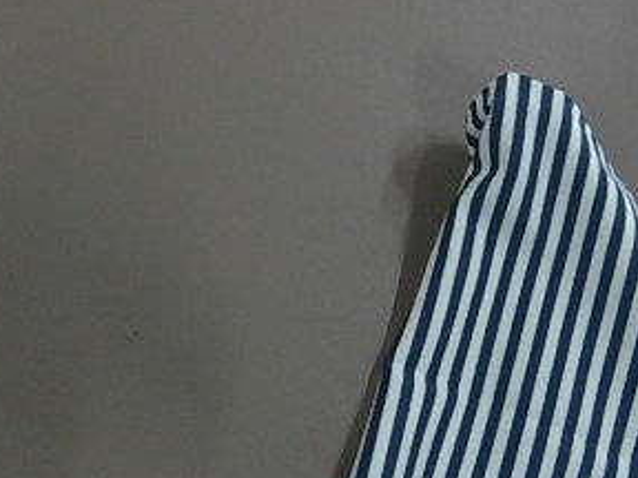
What is the depth value of the surface at column 266, row 96 in cm? Leave out the unit.
27.5
distance camera the surface at column 470, row 474
Give it in cm. Leave out the unit.
26.0
How far from the surface at column 162, row 246 is the surface at column 266, row 96 in cm? Leave out the unit.
5.2
How far off is the surface at column 142, row 198 from whoever took this picture in cm? Leave out the unit.
25.5
